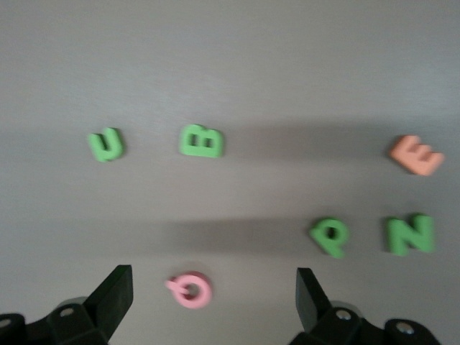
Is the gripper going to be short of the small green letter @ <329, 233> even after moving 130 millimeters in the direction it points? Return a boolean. false
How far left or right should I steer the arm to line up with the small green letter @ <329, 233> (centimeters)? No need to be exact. 9 right
